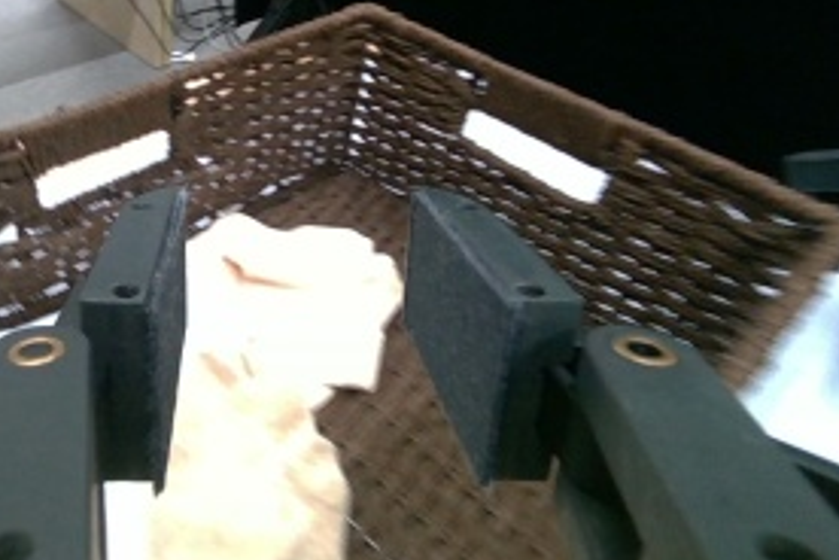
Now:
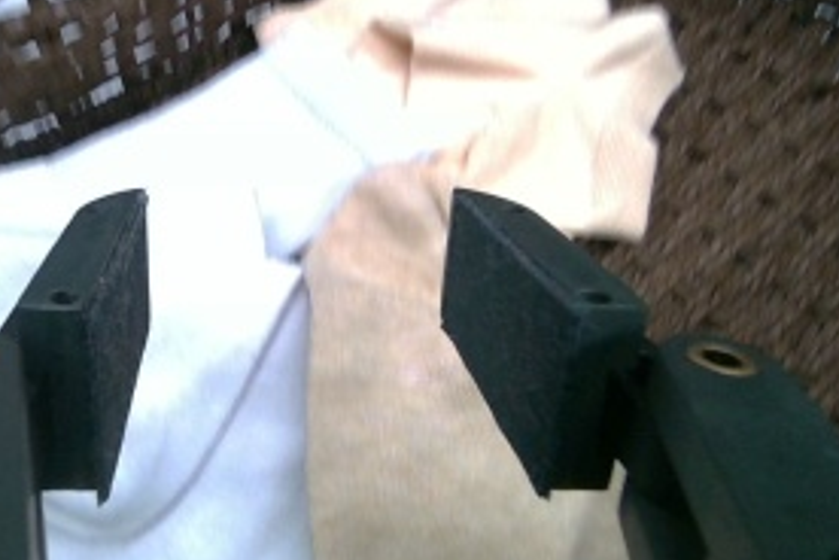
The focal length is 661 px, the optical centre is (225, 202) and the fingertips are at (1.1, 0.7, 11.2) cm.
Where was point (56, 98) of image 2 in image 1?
[22, 292]
